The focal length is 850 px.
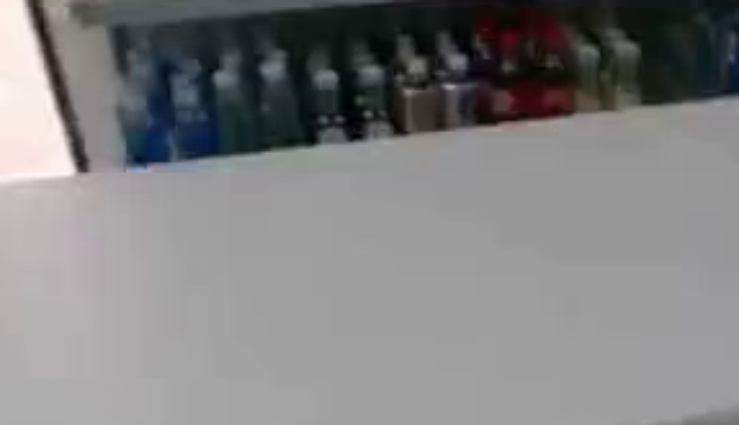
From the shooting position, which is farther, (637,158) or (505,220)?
(637,158)

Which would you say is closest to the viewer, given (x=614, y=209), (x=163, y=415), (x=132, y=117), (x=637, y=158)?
(x=163, y=415)

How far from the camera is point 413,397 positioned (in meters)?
0.364

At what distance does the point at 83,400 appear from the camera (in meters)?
0.386

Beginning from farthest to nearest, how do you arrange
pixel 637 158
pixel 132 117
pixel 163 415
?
pixel 132 117 > pixel 637 158 > pixel 163 415

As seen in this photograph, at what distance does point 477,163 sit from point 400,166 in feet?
0.167

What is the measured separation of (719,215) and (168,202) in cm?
33.5

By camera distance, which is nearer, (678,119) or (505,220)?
(505,220)

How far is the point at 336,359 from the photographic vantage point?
394mm

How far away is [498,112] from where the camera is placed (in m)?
1.410

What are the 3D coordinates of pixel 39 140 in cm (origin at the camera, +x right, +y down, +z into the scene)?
(-72.9, -15.6, 203.5)

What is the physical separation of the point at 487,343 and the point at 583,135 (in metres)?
0.249

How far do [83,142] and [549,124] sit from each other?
84.7 cm

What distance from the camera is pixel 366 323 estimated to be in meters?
0.416

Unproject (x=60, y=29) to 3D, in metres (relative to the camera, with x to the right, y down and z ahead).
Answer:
(-0.424, -0.251, 1.274)

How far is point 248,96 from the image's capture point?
53.73 inches

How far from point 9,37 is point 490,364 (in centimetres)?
179.8

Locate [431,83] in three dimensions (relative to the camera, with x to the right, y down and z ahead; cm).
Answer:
(10.4, -20.5, 138.5)

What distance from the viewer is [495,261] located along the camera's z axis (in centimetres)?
45.5

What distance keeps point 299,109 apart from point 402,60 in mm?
186

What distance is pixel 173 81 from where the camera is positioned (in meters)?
1.420

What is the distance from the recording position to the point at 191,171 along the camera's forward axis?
58.5 centimetres
